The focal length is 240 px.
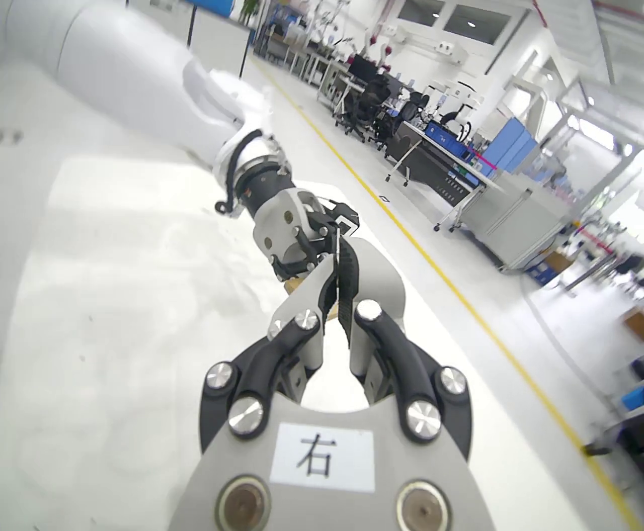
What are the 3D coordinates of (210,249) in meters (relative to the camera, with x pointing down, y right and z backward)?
(-0.008, -0.194, -0.381)

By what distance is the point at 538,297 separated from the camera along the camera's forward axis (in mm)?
2701

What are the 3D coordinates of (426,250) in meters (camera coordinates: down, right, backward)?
(-0.041, 0.935, -2.366)

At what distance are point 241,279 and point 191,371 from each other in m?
0.145

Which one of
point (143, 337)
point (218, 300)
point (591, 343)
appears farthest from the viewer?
point (591, 343)

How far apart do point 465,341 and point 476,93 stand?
3.542m

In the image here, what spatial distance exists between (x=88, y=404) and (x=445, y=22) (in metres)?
7.929

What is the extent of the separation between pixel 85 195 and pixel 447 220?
11.421 ft

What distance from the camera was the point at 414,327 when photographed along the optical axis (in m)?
0.442

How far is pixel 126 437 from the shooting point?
19.4cm

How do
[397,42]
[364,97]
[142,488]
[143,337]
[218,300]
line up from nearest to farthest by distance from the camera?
1. [142,488]
2. [143,337]
3. [218,300]
4. [364,97]
5. [397,42]

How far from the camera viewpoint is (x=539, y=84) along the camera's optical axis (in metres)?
4.826

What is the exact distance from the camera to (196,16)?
1258 mm

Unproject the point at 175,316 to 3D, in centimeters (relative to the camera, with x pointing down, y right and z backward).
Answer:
(7.6, -19.2, -28.8)

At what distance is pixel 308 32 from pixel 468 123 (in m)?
4.127

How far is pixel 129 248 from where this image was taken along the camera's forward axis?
0.324 m

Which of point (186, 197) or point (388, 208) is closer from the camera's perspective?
point (186, 197)

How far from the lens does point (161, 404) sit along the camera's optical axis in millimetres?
223

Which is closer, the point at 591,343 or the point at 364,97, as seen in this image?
the point at 591,343

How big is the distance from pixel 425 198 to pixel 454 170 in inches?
25.44

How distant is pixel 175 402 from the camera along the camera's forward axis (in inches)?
8.99

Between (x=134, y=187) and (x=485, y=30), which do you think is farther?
(x=485, y=30)

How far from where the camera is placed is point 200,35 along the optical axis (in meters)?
1.350
